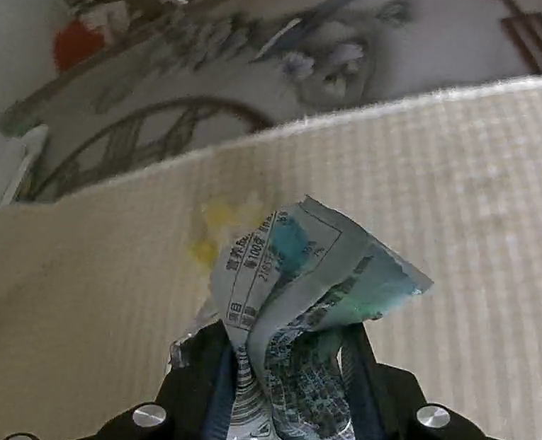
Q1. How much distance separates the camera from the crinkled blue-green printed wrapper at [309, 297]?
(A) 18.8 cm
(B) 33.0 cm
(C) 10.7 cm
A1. (C) 10.7 cm

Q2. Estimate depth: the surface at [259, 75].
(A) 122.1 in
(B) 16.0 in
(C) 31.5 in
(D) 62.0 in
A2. (B) 16.0 in

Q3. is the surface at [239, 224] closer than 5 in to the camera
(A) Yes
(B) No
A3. (B) No

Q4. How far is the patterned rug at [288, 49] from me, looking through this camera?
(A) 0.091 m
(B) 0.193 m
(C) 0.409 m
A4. (C) 0.409 m

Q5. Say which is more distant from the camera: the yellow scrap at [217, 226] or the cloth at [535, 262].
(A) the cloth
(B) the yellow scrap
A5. (B) the yellow scrap

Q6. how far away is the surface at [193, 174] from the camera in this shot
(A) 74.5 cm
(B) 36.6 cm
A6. (B) 36.6 cm

